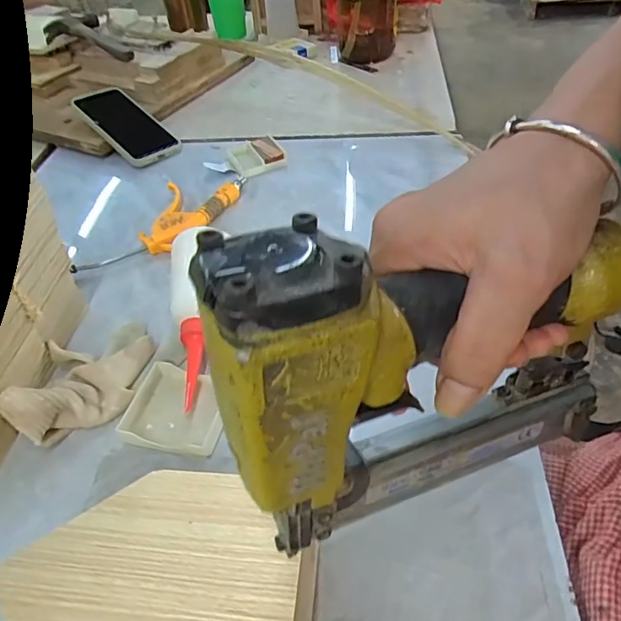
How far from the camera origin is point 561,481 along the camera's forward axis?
0.386 meters

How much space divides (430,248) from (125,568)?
0.210 metres

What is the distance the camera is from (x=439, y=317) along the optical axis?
6.91 inches

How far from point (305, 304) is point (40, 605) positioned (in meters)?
0.213

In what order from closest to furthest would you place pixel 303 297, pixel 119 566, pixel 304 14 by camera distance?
1. pixel 303 297
2. pixel 119 566
3. pixel 304 14

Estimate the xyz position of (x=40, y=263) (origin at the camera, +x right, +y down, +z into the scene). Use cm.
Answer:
(-23.2, -4.0, 44.1)

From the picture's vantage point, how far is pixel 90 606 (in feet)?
0.782

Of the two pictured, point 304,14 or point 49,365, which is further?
point 304,14

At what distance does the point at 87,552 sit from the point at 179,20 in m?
1.143

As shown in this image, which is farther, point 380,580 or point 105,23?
point 105,23

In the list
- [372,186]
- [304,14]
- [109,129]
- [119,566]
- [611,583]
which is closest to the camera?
[119,566]

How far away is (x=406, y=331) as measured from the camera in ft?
0.570

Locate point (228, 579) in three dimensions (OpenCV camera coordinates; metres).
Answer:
(-0.039, 0.127, 0.242)

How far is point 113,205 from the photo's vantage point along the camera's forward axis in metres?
0.654

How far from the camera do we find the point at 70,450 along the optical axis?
0.401 metres

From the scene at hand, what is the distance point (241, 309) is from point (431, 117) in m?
0.684

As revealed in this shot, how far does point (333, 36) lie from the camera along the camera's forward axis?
1.039m

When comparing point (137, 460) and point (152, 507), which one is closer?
point (152, 507)

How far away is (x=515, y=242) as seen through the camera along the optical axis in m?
0.165

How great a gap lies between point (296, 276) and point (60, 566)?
0.693 feet

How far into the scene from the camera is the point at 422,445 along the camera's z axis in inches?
9.13

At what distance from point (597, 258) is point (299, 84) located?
767mm

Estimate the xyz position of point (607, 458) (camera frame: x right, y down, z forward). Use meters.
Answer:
(0.224, 0.112, 0.388)
